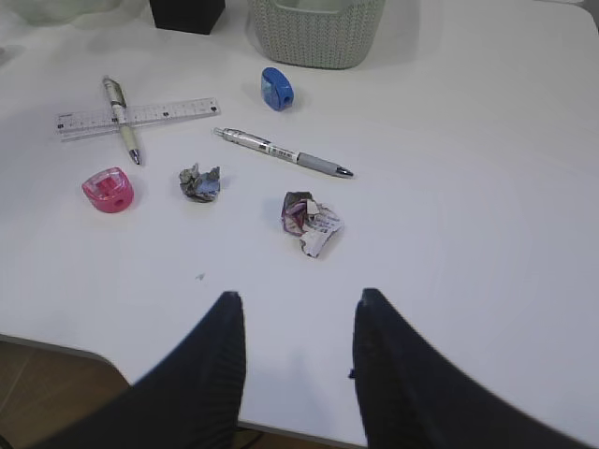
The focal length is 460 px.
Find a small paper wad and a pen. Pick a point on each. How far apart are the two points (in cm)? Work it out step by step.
Small paper wad: pixel (309, 220), depth: about 38.9 cm
Pen: pixel (236, 136), depth: about 46.0 cm
Difference in the image plane: about 10.9 cm
Depth difference = 46.0 - 38.9 = 7.1 cm
Total distance = sqrt(difference in the image plane^2 + depth difference^2) = sqrt(10.9^2 + 7.1^2) = 13.0 cm
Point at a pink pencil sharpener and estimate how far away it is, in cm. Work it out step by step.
Location: (109, 189)
Opposite edges: (99, 172), (118, 211)
Size in the image = sqrt((118 - 99)^2 + (211 - 172)^2) = 43 px
Actual size: about 4.0 cm
Distance = focal length * actual size / size in the image = 460 * 4.0 / 43 = 42.8 cm
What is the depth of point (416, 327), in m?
0.346
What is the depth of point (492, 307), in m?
0.357
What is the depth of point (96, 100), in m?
0.504
